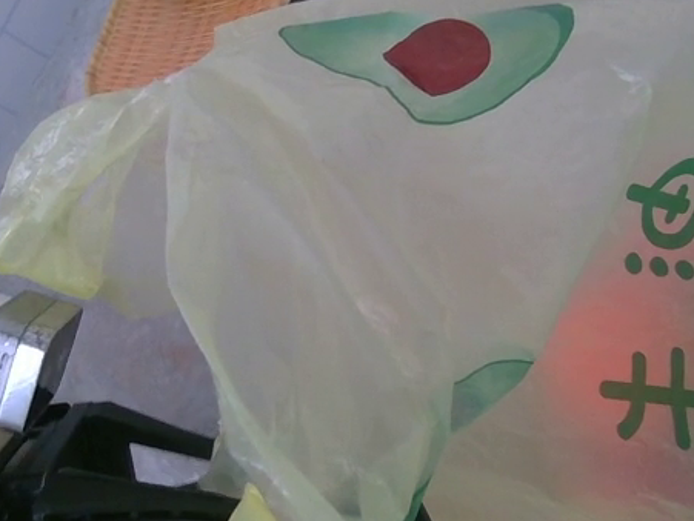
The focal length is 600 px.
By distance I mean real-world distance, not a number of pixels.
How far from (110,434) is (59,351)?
0.190ft

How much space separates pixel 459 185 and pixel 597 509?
133 millimetres

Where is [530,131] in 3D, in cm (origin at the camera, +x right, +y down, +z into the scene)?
(7.5, -5.2, 24.5)

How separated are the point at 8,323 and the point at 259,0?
30.6 centimetres

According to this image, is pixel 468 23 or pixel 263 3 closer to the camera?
pixel 468 23

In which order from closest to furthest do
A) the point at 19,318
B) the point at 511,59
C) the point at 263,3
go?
the point at 19,318, the point at 511,59, the point at 263,3

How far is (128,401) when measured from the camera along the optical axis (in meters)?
0.39

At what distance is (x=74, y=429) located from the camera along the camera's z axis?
250mm

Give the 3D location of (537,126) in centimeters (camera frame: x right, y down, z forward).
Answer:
(7.8, -5.4, 24.5)

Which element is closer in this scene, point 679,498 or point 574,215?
point 679,498

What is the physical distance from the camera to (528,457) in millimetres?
224

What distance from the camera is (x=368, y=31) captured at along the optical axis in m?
0.25

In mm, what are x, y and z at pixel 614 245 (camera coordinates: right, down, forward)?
(107, -6, 236)

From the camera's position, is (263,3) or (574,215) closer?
(574,215)

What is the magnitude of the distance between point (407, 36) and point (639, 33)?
96 mm

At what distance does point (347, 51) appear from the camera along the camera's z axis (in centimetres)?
24.7

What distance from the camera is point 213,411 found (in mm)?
350

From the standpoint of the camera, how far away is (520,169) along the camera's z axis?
0.796ft

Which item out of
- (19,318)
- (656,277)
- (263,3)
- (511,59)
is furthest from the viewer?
(263,3)

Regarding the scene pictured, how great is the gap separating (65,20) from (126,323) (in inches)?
16.66

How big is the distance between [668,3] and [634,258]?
0.11 meters

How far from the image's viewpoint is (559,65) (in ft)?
0.82

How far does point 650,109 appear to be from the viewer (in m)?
0.24
